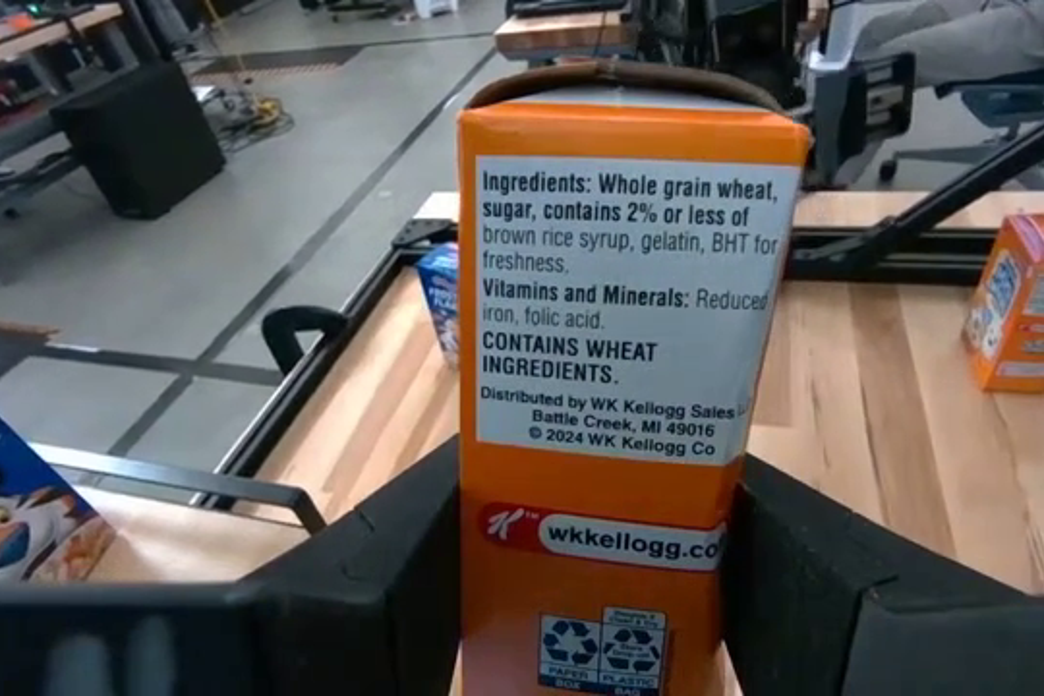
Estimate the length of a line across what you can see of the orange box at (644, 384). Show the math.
Actual size ≈ 3.6 cm
Edge pixels: (463, 383), (755, 386)
Size in the image = sqrt((755 - 463)^2 + (386 - 383)^2) = 292 px
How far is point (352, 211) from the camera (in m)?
2.94
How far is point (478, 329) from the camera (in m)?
0.08
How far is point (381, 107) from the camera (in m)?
3.99
